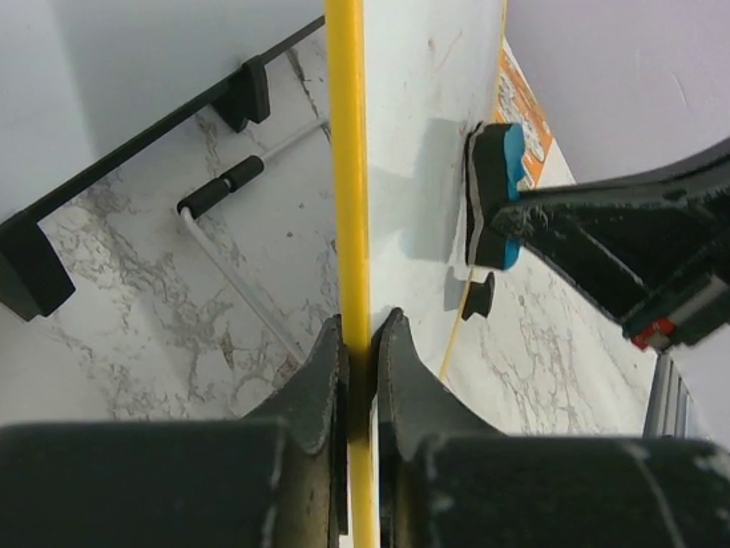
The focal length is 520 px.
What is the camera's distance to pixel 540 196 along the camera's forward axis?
0.815 ft

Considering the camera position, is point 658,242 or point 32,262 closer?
point 32,262

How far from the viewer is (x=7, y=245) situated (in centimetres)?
14.5

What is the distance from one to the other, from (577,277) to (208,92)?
19.4cm

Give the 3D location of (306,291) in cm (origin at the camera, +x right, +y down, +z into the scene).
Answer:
(-3.1, 0.9, 27.7)

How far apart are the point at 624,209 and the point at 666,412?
594mm

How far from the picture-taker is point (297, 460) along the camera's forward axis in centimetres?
4.3

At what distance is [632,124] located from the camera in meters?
0.73

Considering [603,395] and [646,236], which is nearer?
[646,236]

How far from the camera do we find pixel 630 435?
3.3cm

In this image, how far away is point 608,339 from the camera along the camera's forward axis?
619 mm

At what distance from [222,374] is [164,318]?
0.03m

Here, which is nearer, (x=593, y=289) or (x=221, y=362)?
(x=221, y=362)

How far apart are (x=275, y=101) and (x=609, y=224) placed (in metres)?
0.20

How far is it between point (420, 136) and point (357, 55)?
62 mm

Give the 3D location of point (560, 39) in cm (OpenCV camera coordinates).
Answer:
(28.3, -34.0, 73.9)

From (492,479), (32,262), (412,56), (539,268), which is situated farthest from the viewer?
(539,268)

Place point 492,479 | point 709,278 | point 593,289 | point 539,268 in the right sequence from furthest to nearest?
1. point 539,268
2. point 593,289
3. point 709,278
4. point 492,479

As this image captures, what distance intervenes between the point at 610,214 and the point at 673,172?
35 millimetres

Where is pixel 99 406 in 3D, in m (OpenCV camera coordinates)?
(-0.093, 0.046, 0.183)

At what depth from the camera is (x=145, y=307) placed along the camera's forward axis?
8.19 inches

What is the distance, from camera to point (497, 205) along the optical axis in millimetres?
251

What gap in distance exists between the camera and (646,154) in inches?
28.83
